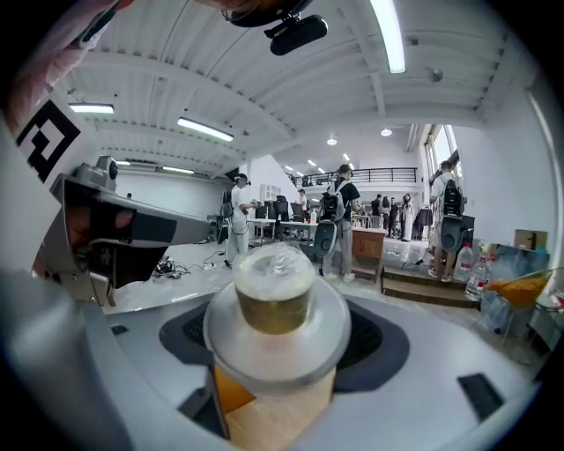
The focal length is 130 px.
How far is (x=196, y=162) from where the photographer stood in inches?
153.73

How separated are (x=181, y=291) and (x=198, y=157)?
162.49 inches

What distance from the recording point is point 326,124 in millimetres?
2081

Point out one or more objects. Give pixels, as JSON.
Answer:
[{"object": "container", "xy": [275, 321]}]

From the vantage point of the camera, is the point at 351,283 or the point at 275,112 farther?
the point at 275,112

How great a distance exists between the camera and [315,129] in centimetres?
222.3

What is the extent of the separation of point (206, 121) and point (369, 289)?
12.946 ft

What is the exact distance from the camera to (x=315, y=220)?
2.444 m

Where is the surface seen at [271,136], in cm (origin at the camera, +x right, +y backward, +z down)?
(-21.7, -275.7, -211.0)

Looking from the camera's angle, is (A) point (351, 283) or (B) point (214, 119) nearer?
(A) point (351, 283)

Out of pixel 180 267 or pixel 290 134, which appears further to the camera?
pixel 290 134

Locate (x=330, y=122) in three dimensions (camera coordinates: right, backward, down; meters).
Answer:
(0.913, -2.032, -1.954)

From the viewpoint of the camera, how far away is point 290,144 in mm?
2744

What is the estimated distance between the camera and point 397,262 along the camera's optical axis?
1612 millimetres

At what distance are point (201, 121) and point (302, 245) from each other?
3.208 meters

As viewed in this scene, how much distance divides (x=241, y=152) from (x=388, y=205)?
501.3 cm

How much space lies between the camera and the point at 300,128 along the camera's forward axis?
94.60 inches

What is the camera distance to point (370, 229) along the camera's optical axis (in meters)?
1.685
